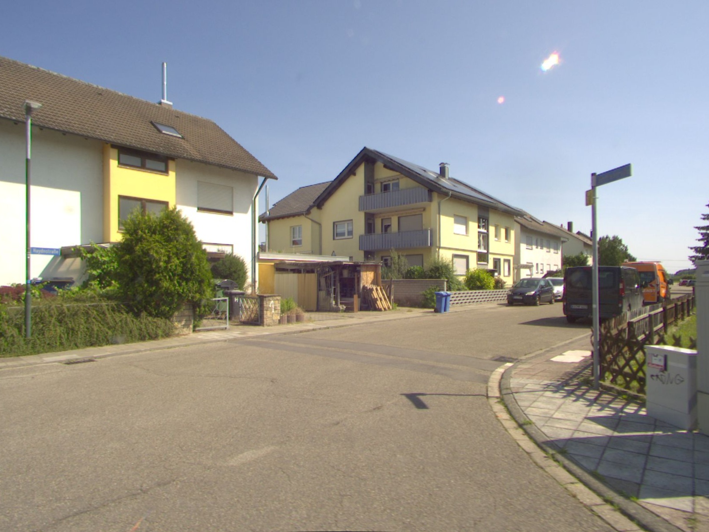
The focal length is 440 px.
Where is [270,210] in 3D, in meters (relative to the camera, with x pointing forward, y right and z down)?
(39.94, -7.72, -4.94)

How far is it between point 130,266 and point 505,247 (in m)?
32.1

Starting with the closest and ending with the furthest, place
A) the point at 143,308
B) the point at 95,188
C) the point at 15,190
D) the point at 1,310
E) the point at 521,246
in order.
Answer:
1. the point at 1,310
2. the point at 143,308
3. the point at 15,190
4. the point at 95,188
5. the point at 521,246

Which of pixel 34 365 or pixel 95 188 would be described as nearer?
pixel 34 365

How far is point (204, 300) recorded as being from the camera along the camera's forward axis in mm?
12518

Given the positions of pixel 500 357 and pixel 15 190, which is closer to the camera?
pixel 500 357

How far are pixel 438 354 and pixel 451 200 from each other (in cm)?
2265

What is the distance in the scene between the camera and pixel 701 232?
163ft

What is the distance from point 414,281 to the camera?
24.7m

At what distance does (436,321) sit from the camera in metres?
16.5

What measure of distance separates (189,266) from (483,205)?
25701 millimetres

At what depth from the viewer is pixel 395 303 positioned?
25.0m

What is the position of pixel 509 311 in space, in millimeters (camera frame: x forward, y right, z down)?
(21936, 7717, 2175)

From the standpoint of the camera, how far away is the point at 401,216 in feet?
105

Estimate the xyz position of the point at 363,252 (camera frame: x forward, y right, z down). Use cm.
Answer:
(3272, 69, -93)

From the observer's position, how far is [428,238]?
2856 centimetres

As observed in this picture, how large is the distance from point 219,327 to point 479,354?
7914 millimetres

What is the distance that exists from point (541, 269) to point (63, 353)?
1963 inches

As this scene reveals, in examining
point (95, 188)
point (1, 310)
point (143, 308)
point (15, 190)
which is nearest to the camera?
point (1, 310)

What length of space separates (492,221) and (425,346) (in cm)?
2739

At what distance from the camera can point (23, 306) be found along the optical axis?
10155 millimetres

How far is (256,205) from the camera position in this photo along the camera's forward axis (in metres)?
22.6
